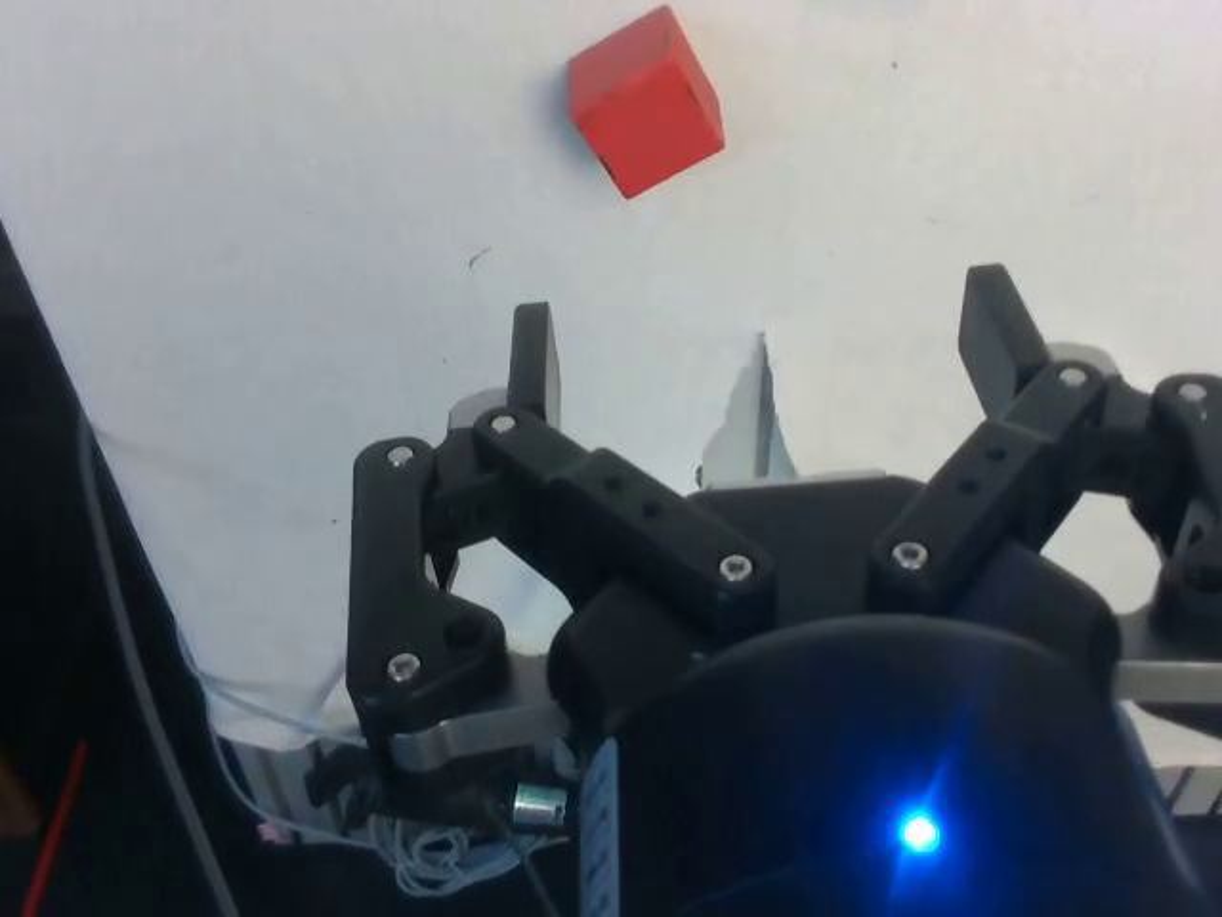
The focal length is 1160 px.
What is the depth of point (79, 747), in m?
1.164
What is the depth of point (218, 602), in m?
0.763
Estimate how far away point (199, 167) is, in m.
0.550
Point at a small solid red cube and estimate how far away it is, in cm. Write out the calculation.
Position in the image: (648, 98)
Opposite edges: (606, 39), (679, 172)
Size in pixels = √((679 - 606)² + (172 - 39)²) = 152 px
True size ≈ 6.6 cm
Depth = focal length · true size / size in pixels = 1160 · 6.6 / 152 = 50.4 cm
